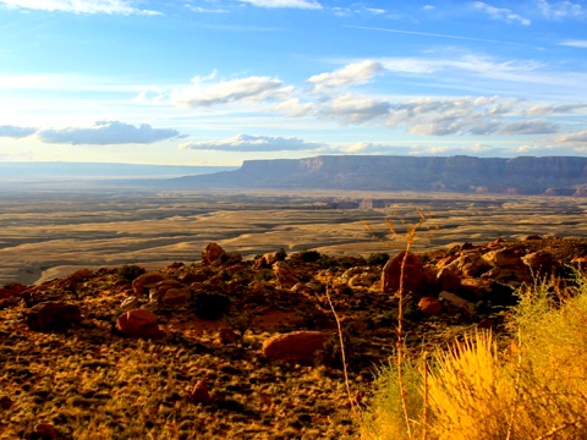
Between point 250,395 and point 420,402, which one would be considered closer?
point 420,402

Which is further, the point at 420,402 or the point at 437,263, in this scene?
the point at 437,263

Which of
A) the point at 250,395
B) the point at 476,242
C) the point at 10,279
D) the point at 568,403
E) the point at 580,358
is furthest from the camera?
the point at 476,242

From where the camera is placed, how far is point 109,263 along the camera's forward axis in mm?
60534

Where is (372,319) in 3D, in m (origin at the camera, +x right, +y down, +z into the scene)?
(2.89, 3.66, 18.37)

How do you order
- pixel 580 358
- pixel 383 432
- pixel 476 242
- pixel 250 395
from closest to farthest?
pixel 580 358, pixel 383 432, pixel 250 395, pixel 476 242

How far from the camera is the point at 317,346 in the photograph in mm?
15125

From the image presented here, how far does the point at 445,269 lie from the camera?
21727mm

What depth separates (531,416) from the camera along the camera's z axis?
427 centimetres

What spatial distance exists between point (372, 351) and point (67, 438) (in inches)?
348

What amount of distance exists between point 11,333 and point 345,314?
11.9 m

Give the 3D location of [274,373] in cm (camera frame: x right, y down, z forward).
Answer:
(-54, 434, 1411)

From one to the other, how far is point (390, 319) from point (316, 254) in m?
12.8

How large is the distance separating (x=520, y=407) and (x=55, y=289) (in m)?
24.4

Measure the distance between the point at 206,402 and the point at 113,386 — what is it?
2683 millimetres

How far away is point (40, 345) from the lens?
16.0m

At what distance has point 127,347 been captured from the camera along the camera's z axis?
51.8 feet

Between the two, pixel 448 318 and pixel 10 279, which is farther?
pixel 10 279

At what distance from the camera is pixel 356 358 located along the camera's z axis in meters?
14.7

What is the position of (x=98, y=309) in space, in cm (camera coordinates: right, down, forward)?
(-790, 365, 2008)

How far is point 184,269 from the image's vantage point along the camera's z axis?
28.4 meters

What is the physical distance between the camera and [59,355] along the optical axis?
15.2 metres

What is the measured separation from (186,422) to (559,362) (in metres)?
8.26
